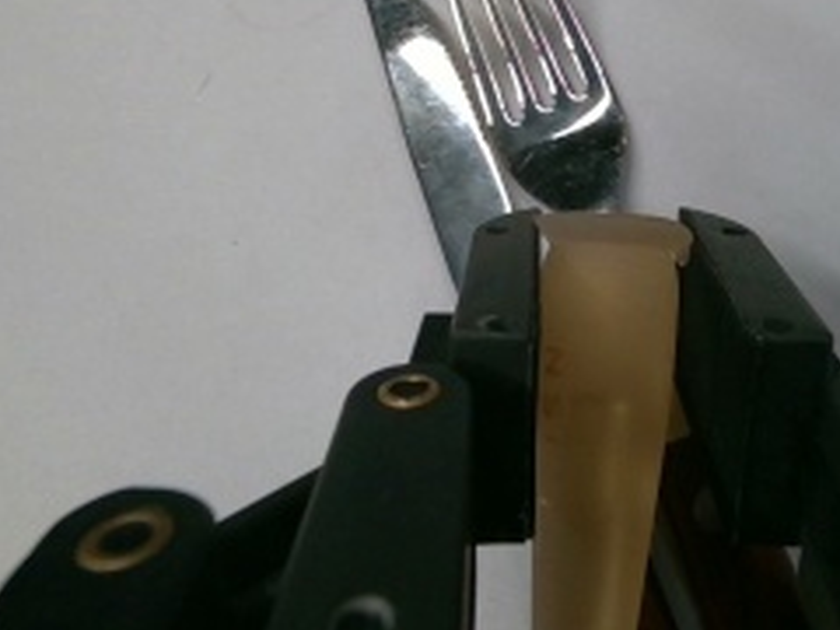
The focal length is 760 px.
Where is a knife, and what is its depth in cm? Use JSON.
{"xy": [456, 169], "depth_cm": 14.3}
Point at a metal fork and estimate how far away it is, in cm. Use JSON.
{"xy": [540, 89], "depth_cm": 14.5}
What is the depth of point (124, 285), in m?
0.15
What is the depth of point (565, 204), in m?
0.13
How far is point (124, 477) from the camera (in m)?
0.14
